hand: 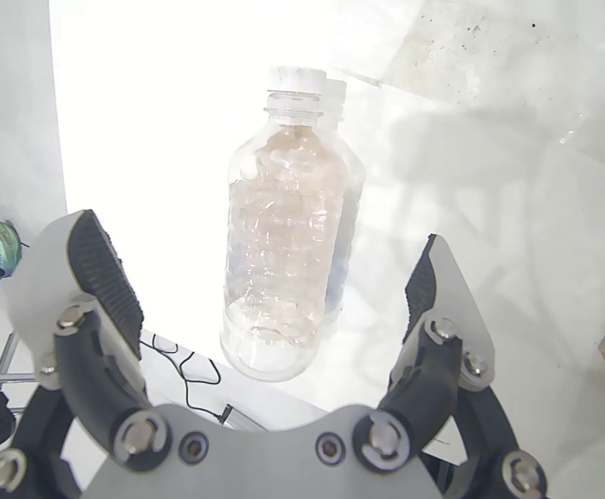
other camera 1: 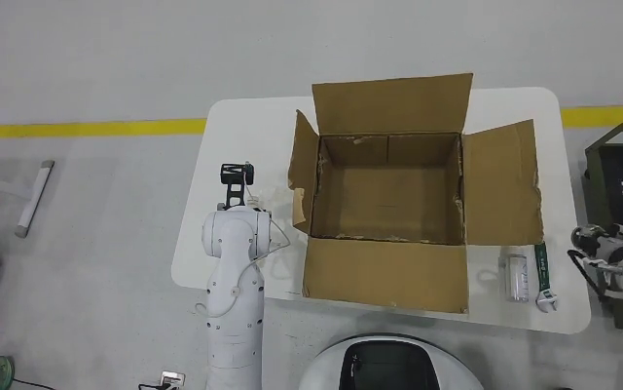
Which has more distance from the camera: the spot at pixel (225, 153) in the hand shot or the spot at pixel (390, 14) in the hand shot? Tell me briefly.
The spot at pixel (225, 153) in the hand shot, I'd say.
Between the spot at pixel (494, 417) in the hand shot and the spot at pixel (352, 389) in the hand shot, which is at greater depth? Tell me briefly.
The spot at pixel (352, 389) in the hand shot is further away.
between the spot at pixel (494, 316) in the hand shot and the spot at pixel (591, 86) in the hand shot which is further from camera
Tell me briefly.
That's the spot at pixel (494, 316) in the hand shot.
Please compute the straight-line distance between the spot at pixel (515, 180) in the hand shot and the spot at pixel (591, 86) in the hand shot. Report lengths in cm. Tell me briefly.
I'd say 5.4 centimetres.
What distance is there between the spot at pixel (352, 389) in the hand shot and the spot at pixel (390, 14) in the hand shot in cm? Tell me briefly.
Estimated: 25.5 centimetres.
